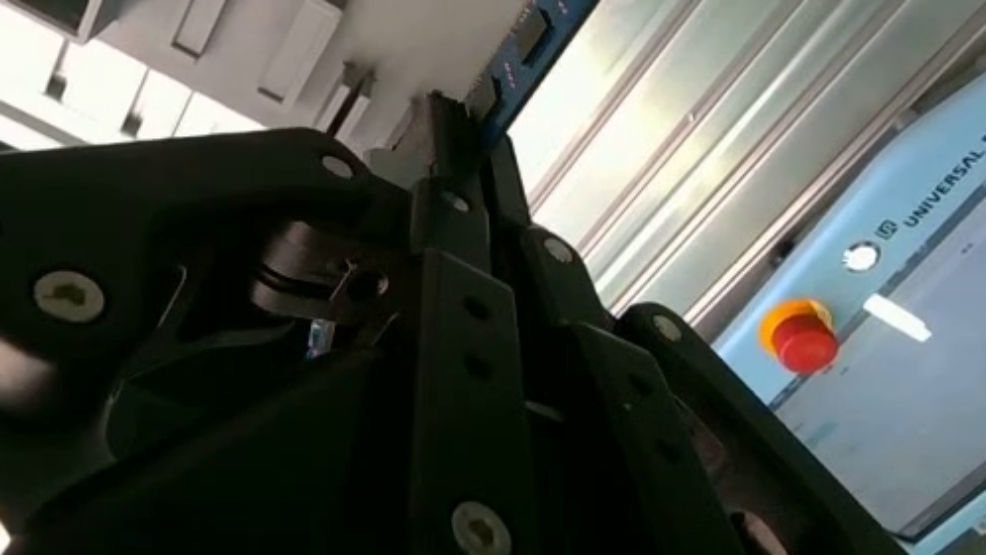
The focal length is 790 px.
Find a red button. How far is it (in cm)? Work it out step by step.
Location: (804, 343)
Endpoints: (788, 317), (820, 370)
Size in pixels = sqrt((820 - 788)**2 + (370 - 317)**2) = 62 px
Real size ~ 3.0 cm
Depth = focal length * real size / size in pixels = 790 * 3.0 / 62 = 38.2 cm
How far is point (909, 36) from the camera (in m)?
0.358
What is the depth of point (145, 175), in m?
0.097
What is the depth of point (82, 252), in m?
0.082
